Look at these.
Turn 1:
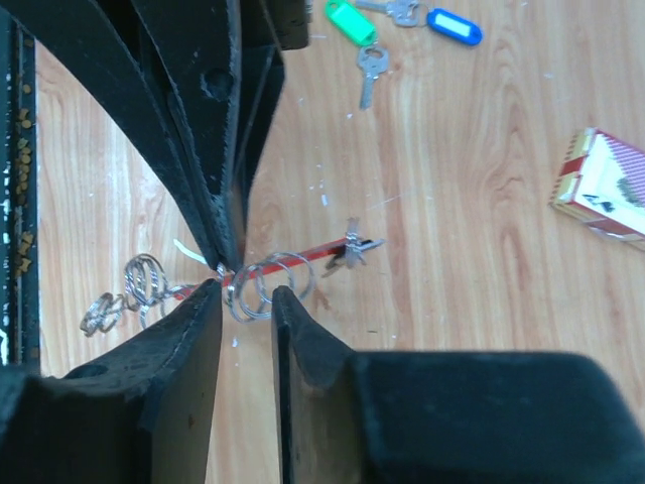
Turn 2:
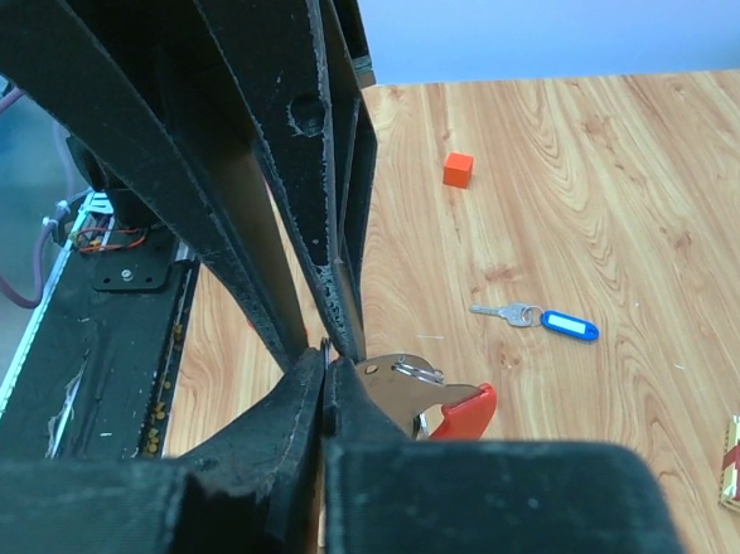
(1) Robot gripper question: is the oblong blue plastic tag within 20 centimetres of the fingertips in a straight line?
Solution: Nope.
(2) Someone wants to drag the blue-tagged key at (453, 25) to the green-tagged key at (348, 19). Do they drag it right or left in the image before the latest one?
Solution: Left.
